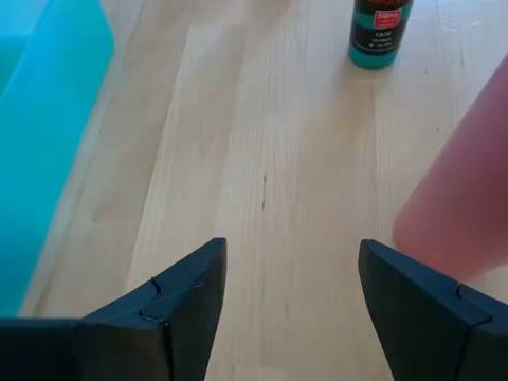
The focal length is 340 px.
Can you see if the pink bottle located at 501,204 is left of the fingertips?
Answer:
no
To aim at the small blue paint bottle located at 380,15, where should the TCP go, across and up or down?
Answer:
59 mm to the right, 85 mm up
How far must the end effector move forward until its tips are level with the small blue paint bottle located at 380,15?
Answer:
124 mm
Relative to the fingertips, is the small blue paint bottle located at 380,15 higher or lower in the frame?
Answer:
higher
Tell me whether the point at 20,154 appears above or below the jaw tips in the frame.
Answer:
above
